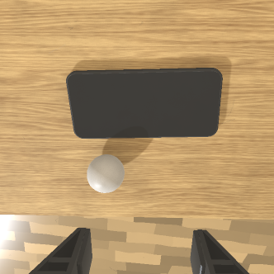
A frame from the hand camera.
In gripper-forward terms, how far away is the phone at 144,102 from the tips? about 16.1 cm
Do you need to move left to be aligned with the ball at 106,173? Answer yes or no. yes
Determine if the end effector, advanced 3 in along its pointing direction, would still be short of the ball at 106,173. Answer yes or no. yes
